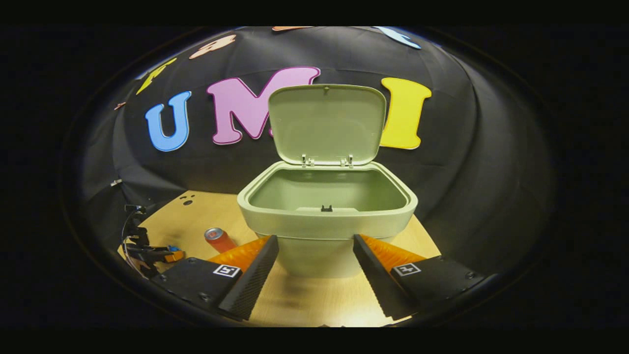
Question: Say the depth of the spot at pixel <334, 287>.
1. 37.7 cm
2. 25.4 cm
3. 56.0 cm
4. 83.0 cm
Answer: 2

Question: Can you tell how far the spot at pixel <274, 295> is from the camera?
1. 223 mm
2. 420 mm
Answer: 1

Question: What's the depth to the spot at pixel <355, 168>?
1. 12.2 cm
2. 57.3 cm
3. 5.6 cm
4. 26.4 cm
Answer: 4

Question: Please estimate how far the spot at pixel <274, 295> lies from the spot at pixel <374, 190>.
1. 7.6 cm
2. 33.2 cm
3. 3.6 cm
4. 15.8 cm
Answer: 2

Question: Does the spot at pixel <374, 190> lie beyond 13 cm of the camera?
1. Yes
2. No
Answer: 1

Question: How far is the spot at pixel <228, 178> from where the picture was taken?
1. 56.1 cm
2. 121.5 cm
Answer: 1

